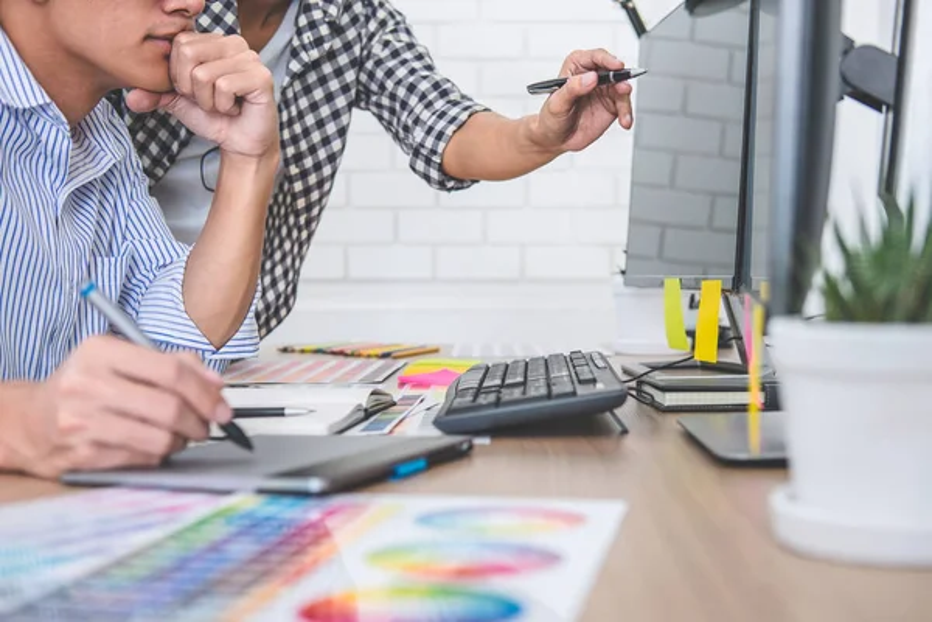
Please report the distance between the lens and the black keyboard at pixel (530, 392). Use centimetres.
117.6
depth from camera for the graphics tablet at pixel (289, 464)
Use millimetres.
996
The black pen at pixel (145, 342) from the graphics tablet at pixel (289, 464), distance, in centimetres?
12.6
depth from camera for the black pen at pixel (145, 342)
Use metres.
1.031
